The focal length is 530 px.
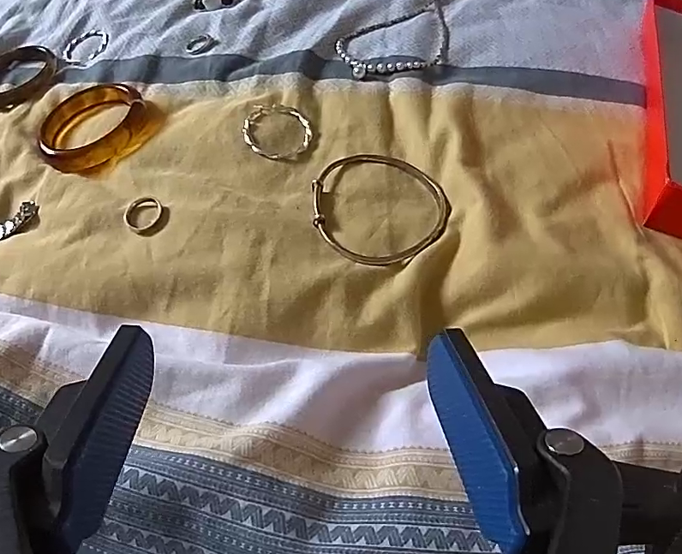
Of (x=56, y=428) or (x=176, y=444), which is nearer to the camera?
(x=56, y=428)

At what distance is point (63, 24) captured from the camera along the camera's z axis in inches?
14.82

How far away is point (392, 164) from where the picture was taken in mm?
281

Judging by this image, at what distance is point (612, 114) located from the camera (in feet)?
0.96

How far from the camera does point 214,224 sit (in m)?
0.25

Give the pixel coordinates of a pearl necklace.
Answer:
[395, 53]

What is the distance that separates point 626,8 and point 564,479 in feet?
1.38

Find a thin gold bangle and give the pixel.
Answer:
(382, 220)

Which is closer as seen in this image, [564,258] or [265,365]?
[265,365]

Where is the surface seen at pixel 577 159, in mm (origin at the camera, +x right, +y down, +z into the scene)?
(137, -63, 277)

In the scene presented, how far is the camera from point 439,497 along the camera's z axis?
0.18m

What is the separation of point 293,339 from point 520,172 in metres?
0.15

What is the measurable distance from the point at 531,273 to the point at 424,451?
10.0 cm

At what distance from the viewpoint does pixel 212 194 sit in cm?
26.3

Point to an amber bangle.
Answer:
(99, 130)

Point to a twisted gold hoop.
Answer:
(277, 132)

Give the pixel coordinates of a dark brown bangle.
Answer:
[15, 76]

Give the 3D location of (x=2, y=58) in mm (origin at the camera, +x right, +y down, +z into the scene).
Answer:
(-283, -176, 348)

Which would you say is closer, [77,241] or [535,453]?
[535,453]

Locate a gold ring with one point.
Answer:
[144,213]

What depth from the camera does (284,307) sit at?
229mm

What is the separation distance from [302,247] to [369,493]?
119 mm

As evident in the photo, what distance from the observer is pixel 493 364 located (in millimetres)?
217
